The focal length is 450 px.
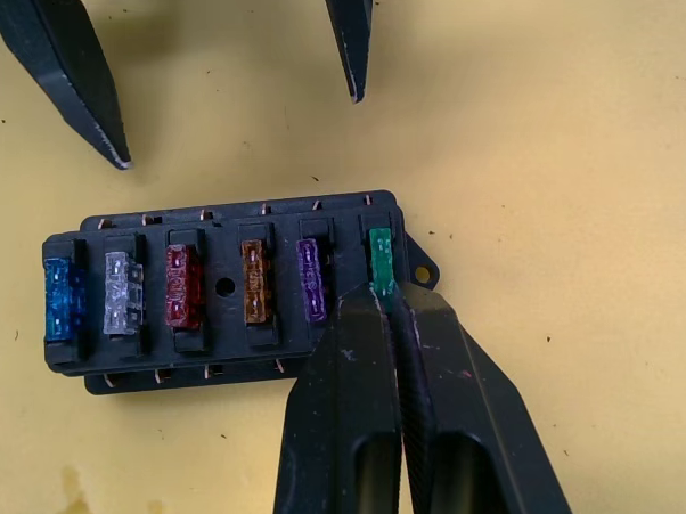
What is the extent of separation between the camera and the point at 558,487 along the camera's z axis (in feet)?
0.184

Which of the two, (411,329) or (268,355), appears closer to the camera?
(411,329)

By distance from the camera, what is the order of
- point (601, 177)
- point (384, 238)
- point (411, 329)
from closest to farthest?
point (411, 329) < point (384, 238) < point (601, 177)

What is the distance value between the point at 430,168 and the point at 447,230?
20mm

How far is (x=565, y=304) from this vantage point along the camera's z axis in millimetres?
131

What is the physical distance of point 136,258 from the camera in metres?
0.110

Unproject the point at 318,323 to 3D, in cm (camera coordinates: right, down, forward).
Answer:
(-0.6, 1.6, 10.7)

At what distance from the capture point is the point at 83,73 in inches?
4.76

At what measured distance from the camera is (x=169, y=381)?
0.394 ft

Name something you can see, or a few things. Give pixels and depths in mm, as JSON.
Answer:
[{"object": "green fuse", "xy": [378, 258], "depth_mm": 104}]

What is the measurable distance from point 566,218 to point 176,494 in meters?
0.142

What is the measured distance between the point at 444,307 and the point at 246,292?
0.158 feet

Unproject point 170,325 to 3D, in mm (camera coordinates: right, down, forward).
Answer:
(-40, 16, 103)

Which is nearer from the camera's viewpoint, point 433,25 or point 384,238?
point 384,238

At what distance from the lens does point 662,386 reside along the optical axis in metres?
0.127

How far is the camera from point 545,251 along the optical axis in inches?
5.26

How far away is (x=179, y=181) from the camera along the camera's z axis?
5.49 inches

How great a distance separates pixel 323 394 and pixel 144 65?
130 mm
